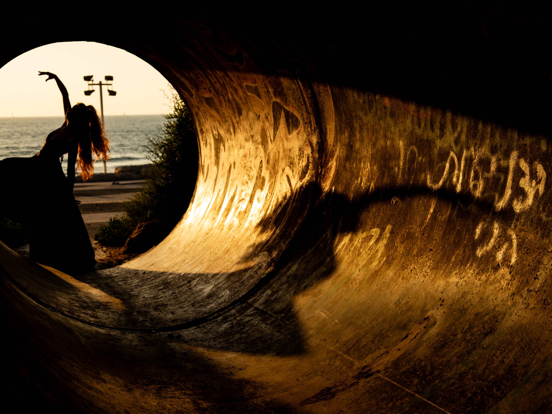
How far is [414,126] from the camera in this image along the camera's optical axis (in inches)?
155

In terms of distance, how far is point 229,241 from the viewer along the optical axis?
20.3 ft

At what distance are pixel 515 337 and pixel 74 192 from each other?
18424 millimetres

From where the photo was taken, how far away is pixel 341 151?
195 inches

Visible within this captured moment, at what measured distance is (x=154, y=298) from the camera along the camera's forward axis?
545 centimetres

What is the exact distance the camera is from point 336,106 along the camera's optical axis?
192 inches

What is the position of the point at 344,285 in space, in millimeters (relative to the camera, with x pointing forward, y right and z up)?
(4013, 607, -694)

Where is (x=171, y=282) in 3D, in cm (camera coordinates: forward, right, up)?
(585, -136, -97)

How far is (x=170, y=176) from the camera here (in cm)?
1083

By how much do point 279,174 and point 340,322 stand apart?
9.18 ft

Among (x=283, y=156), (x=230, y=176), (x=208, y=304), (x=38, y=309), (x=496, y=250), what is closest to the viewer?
(x=496, y=250)

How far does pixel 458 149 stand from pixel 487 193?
457 mm

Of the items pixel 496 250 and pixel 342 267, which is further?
pixel 342 267

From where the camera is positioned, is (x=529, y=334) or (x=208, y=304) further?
(x=208, y=304)

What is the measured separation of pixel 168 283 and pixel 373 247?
2.95 m

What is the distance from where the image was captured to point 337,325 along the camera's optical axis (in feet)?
12.0

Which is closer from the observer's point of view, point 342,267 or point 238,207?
point 342,267

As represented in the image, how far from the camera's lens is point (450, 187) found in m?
3.58

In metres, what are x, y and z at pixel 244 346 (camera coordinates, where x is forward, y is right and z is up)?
(3.91, -0.27, -1.21)

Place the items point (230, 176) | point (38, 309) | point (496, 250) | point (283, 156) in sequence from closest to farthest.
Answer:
1. point (496, 250)
2. point (38, 309)
3. point (283, 156)
4. point (230, 176)

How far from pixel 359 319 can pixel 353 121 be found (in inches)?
82.8

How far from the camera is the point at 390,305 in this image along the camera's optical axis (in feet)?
11.4

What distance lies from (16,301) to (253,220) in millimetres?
3256
